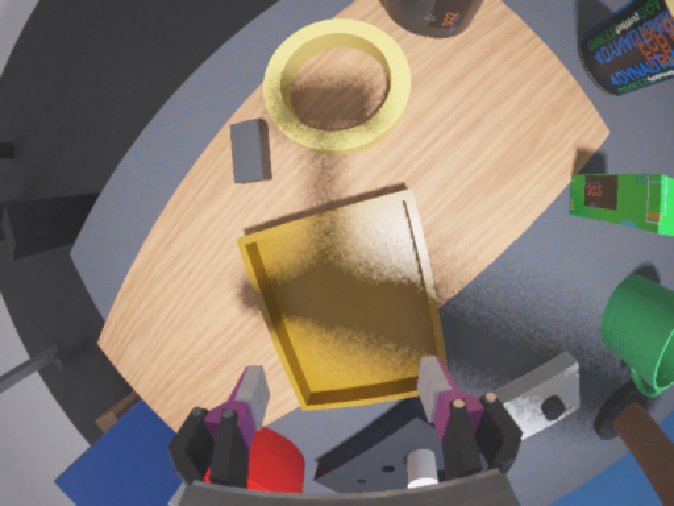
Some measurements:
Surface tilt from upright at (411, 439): 90°
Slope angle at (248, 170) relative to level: 0°
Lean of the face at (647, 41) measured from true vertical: 0°
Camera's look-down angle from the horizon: 75°
